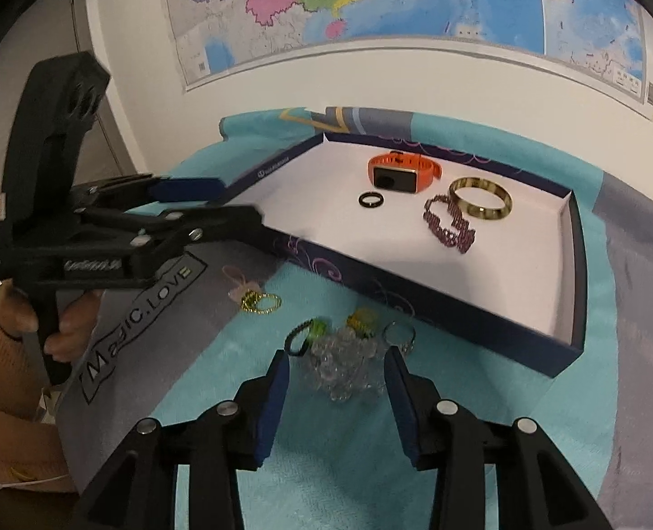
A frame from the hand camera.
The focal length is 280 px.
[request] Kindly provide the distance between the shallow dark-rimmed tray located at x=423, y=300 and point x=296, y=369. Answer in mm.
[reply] approximately 78 millimetres
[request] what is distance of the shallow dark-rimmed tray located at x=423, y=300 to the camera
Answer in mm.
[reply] approximately 138 millimetres
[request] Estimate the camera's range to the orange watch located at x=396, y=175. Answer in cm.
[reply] approximately 23.7 centimetres
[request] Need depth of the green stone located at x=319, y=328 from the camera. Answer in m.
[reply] approximately 0.148 metres
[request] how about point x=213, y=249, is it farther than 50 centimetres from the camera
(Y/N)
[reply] N
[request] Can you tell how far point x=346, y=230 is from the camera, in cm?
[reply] approximately 21.9 centimetres
